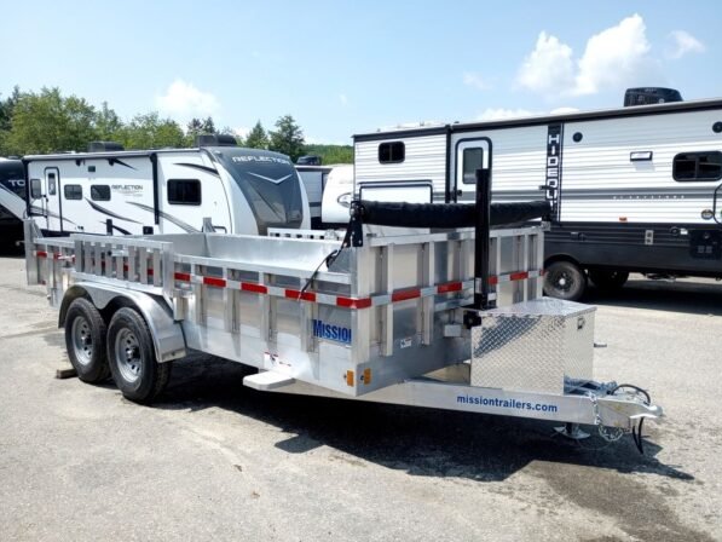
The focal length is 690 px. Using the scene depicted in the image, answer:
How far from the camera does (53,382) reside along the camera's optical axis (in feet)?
21.0

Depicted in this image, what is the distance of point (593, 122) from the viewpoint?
10.4 m

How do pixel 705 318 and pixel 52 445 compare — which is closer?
pixel 52 445

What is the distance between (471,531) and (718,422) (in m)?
2.74

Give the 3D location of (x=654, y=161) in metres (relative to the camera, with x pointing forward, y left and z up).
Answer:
(9.89, -4.23, 1.58)

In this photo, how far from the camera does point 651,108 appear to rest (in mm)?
9785

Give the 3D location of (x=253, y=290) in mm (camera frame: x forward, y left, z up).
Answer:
(4856, 761, -141)

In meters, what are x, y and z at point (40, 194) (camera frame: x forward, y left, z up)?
(16.63, 7.76, 1.86)

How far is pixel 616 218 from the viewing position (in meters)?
10.3

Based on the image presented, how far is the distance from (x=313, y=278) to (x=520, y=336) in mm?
1346

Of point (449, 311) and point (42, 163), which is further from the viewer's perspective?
point (42, 163)

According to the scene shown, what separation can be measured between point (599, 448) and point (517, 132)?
7404 mm

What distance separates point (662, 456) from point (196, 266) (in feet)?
11.8

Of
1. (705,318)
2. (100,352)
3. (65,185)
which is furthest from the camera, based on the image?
(65,185)

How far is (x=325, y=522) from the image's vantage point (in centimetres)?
370

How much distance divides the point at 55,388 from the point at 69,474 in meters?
2.12

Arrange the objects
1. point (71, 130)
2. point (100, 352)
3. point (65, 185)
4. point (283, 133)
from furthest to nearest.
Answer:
point (283, 133) > point (71, 130) > point (65, 185) > point (100, 352)

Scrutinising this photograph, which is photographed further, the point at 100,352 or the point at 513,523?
the point at 100,352

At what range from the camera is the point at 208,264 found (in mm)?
5212

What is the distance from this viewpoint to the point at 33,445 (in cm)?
483

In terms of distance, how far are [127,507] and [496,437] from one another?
2.55 m

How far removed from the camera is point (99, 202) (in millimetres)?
14528

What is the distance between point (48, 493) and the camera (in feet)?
13.4
